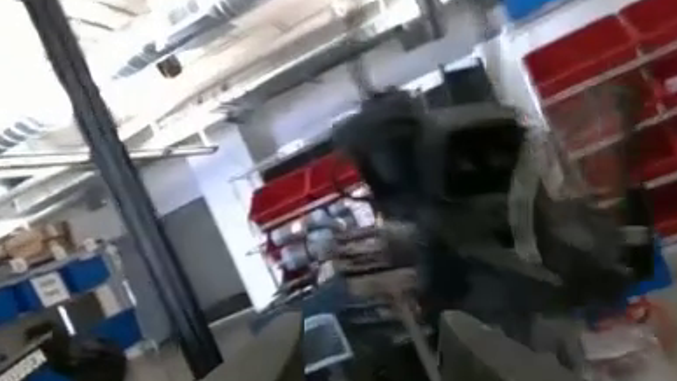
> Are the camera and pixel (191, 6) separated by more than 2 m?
Yes
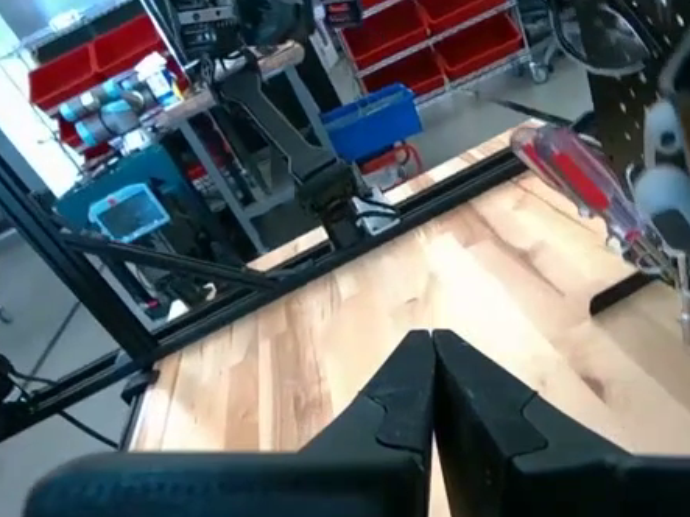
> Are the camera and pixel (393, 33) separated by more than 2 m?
Yes
